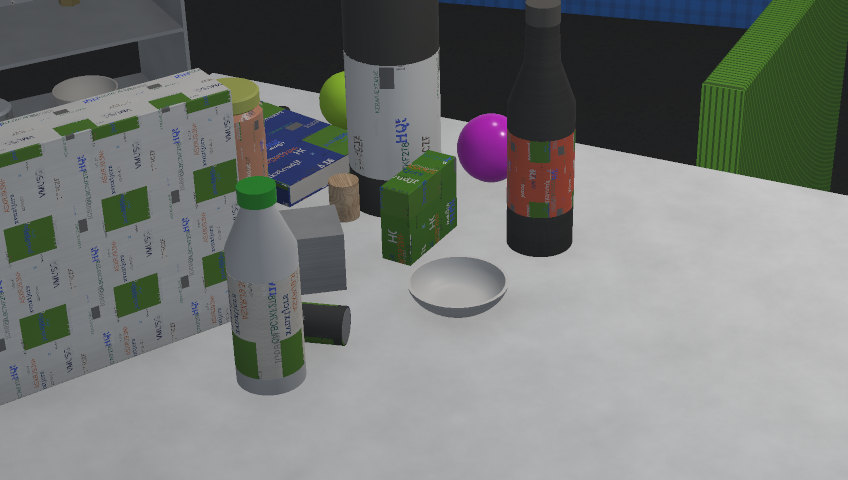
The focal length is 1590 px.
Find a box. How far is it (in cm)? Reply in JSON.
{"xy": [418, 207], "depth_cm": 139.8}
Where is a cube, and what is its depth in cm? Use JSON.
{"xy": [318, 248], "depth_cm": 135.5}
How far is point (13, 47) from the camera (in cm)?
253.8
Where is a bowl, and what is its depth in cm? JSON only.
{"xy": [457, 285], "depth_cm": 137.4}
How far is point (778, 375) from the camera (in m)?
1.25
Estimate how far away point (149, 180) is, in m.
1.24
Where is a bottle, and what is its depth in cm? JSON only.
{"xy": [541, 141], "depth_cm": 136.5}
